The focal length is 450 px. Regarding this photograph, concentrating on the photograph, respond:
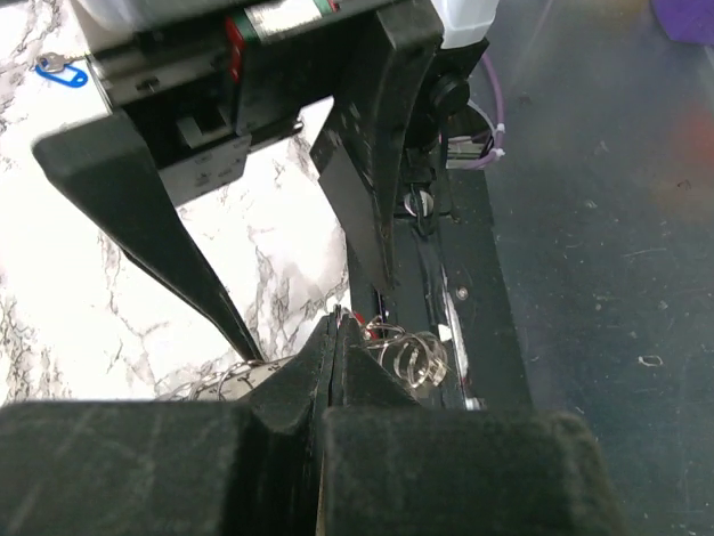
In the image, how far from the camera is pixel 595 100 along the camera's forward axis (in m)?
0.546

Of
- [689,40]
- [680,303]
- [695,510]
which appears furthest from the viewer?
[689,40]

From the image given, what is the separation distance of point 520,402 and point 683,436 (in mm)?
162

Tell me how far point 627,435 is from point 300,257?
1.099ft

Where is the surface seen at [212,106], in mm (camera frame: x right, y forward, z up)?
(-48, 149, 54)

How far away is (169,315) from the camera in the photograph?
367mm

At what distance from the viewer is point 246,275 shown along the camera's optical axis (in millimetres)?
391

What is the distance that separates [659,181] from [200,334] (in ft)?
1.732

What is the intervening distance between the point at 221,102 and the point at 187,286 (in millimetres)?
61

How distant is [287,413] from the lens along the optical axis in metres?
0.071

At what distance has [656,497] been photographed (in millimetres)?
377

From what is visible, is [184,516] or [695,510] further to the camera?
[695,510]

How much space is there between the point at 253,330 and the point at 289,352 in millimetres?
35

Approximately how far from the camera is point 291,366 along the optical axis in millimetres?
100

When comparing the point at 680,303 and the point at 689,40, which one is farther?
the point at 689,40

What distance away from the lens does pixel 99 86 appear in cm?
10.9

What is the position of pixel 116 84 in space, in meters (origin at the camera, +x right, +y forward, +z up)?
(-0.058, 0.107, 0.044)

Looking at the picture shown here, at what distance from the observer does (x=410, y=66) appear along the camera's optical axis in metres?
0.137

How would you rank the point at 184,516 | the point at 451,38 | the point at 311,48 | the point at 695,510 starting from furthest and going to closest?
the point at 695,510 > the point at 451,38 > the point at 311,48 > the point at 184,516

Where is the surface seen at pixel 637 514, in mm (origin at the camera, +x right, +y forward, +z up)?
(236, 369, -208)

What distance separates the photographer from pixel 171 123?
14.3 cm

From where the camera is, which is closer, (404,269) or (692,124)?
(404,269)

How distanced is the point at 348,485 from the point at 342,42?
0.431 ft
